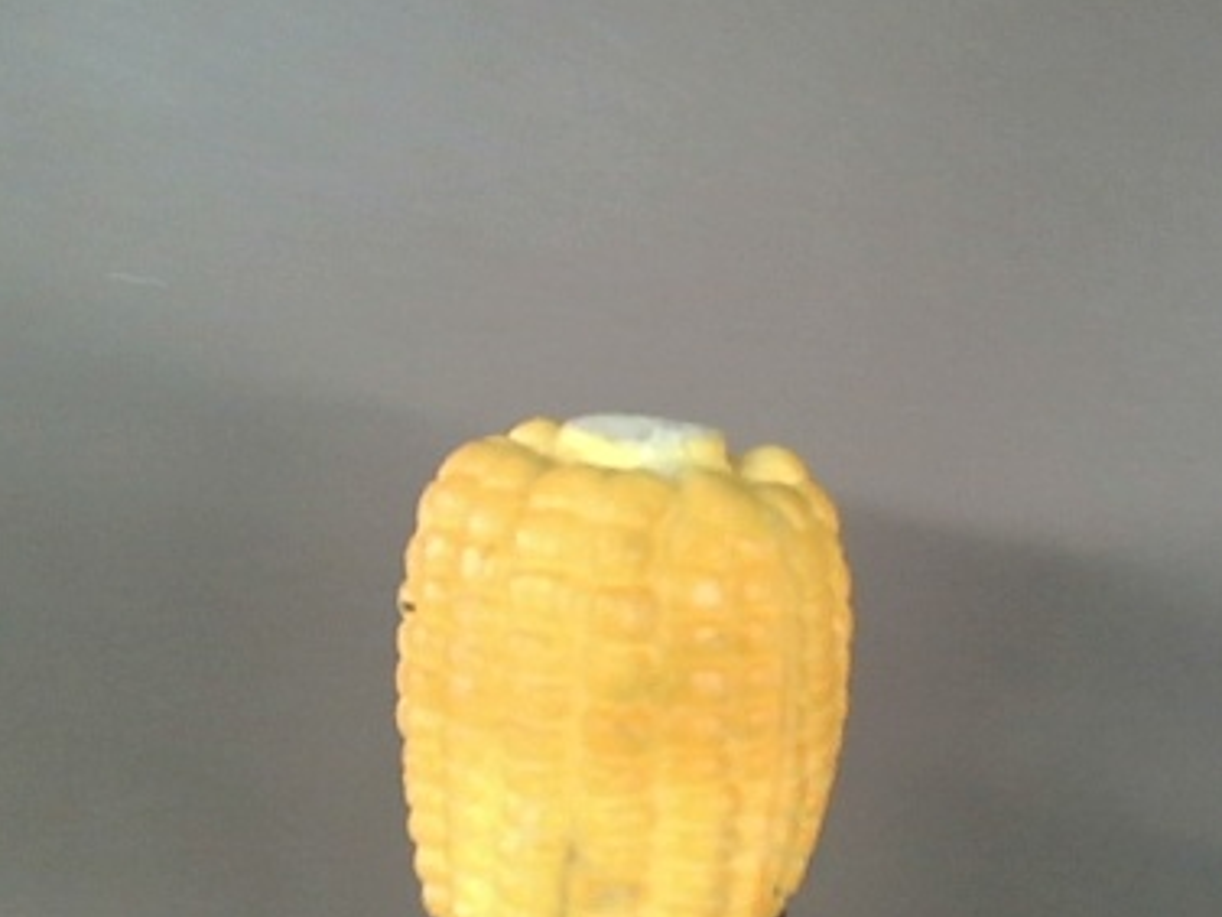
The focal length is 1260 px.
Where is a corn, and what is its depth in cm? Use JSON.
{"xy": [622, 645], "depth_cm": 12.6}
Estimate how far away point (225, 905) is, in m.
0.305
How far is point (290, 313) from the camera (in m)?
0.281
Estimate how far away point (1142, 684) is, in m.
0.282
